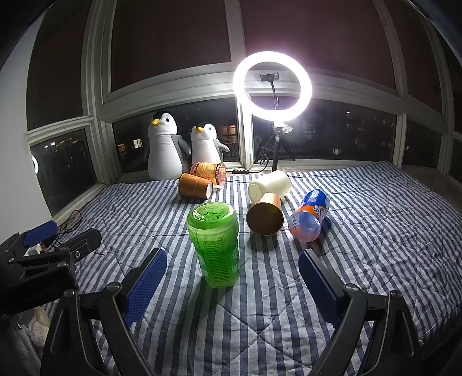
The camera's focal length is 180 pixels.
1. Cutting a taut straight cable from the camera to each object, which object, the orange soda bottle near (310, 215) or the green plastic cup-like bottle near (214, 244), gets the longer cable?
the orange soda bottle
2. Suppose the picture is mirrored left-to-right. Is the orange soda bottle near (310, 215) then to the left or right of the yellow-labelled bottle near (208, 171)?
left
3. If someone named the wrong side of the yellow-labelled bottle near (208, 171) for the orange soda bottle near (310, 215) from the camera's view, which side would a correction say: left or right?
right
